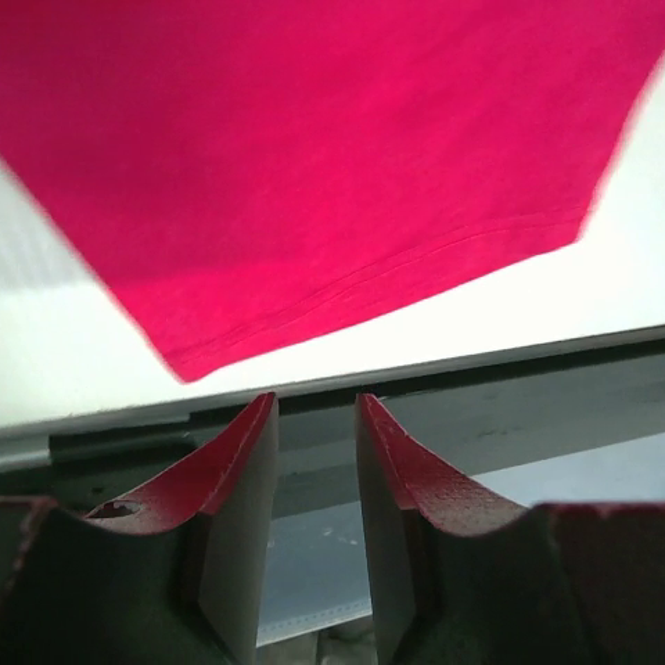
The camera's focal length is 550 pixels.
What lateral offset separates the crimson cloth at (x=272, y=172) from the gripper's fingertips, in cm? Answer in JSON. Use signs: + is left.
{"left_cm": 1.3}
How far ahead along the tool axis is the crimson cloth from the TCP, in cm? Answer in JSON.
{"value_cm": 6.1}
